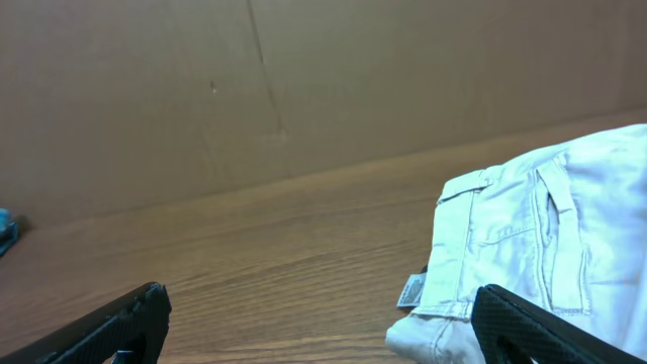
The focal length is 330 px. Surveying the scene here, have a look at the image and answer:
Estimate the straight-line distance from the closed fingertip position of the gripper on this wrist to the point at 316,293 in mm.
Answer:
275

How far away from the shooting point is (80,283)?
1.587 ft

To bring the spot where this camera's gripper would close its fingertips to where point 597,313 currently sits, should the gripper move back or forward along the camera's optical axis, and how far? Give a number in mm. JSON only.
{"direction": "forward", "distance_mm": 68}

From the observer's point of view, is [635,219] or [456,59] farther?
[456,59]

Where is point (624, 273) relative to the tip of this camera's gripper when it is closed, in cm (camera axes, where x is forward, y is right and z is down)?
(7.8, 16.1, 1.4)

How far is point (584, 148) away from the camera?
0.819 ft

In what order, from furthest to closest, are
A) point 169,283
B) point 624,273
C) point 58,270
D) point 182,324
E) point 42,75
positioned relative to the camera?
point 42,75 > point 58,270 > point 169,283 > point 182,324 > point 624,273

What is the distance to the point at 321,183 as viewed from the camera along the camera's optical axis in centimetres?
59.5

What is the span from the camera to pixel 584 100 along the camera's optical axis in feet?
1.89

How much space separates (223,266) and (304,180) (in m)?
0.24

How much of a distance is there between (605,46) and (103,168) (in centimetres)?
94.3

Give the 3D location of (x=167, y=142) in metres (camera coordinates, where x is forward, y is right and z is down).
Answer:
(0.634, -0.297, -0.075)

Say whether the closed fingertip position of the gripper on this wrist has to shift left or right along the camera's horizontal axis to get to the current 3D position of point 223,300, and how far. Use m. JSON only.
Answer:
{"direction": "left", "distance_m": 0.112}

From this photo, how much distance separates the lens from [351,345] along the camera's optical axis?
0.949 feet

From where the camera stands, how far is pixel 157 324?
8.9 centimetres

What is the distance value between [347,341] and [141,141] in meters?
0.55

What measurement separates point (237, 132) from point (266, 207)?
164mm

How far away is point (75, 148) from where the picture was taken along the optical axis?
0.65 m

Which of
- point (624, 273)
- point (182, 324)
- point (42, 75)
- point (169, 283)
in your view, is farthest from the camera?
point (42, 75)

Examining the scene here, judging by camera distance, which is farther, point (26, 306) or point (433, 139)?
point (433, 139)

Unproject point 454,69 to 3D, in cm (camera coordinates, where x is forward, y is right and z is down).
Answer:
(56.5, 23.1, -19.2)

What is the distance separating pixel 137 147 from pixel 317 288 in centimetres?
48.8

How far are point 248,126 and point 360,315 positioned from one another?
41.9cm

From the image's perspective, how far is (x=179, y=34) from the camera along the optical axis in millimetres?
558

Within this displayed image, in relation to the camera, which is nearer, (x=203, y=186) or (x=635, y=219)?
(x=635, y=219)

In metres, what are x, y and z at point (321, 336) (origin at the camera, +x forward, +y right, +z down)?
(0.304, 0.001, 0.145)

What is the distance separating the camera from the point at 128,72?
0.58 meters
